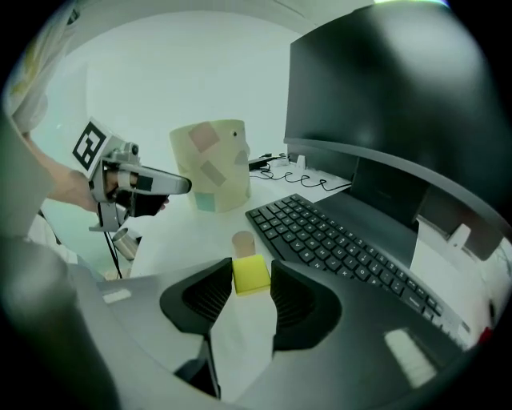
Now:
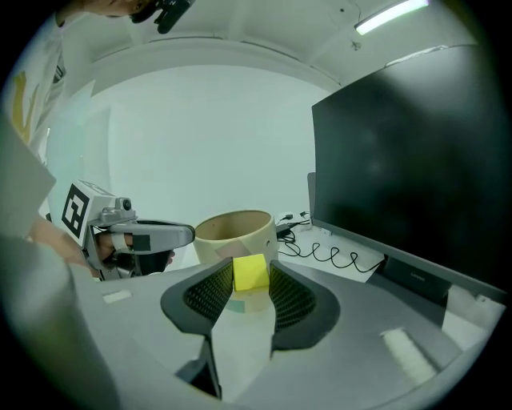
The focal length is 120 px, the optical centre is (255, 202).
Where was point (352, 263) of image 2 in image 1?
[320, 185]
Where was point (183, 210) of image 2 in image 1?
[164, 147]
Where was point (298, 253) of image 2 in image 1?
[271, 177]
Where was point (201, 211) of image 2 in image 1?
hidden
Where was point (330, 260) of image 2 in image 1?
[299, 181]
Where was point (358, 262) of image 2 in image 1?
[325, 184]
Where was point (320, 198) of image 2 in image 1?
[290, 117]
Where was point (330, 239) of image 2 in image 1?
[303, 170]
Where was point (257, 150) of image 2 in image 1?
[239, 89]
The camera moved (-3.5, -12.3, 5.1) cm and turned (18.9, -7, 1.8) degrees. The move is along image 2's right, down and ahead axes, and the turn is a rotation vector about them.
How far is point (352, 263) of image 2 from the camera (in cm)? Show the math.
Same point in image 1: (320, 185)
Lens distortion: too large to triangulate
Depth by eye ≈ 26.5 cm
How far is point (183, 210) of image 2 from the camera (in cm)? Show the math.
Same point in image 1: (164, 147)
Lens distortion: too large to triangulate
Depth by eye ≈ 58.2 cm
